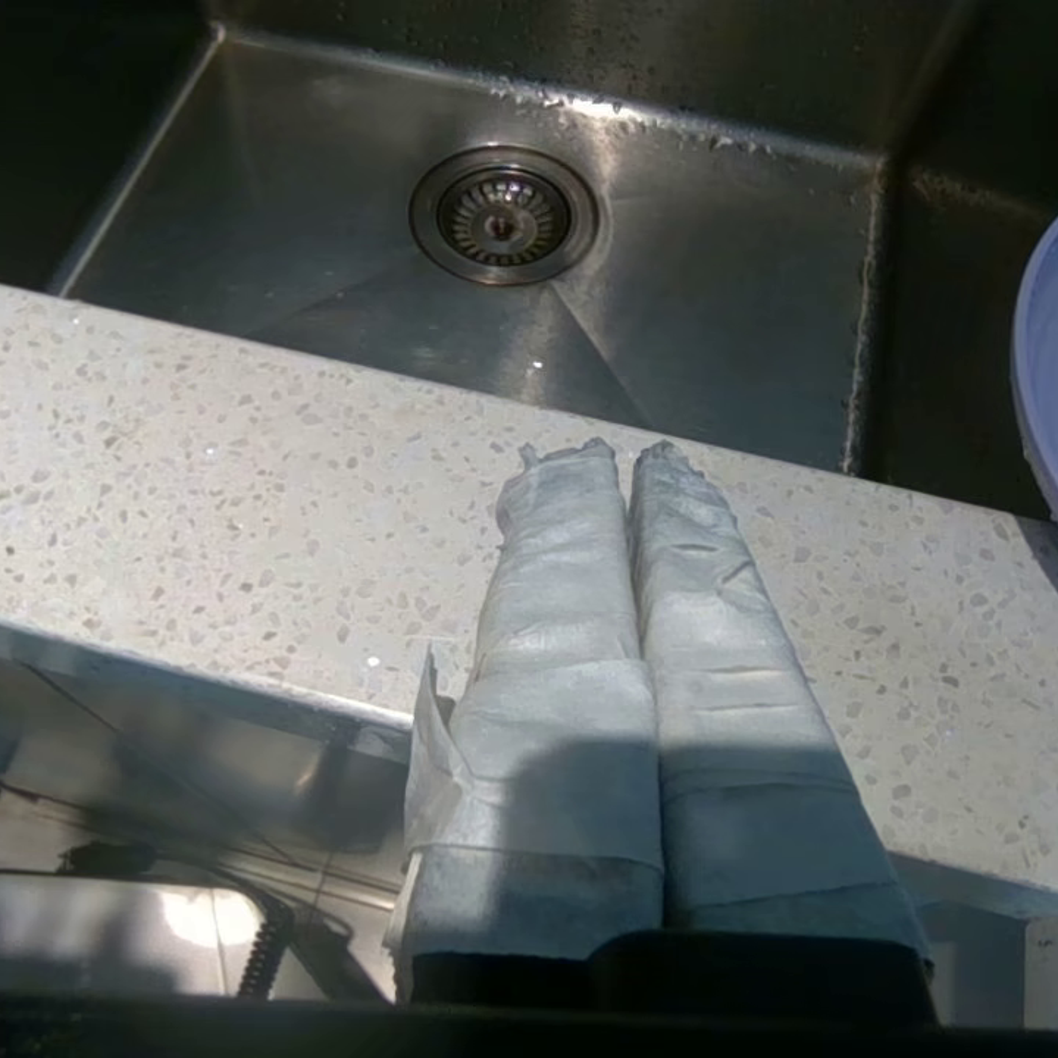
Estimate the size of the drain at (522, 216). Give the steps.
Real size ~ 12.3 cm
Edges: (410, 216), (595, 216)
Apparent size = 595 - 410 = 185 px
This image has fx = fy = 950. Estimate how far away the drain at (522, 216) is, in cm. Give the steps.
Distance from the camera = focal length * real size / apparent size = 950 * 12.3 / 185 = 63.2 cm
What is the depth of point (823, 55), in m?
0.610
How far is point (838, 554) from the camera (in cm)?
25.2
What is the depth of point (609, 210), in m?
0.638
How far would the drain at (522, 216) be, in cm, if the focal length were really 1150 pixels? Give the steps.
Distance from the camera = focal length * real size / apparent size = 1150 * 12.3 / 185 = 76.5 cm
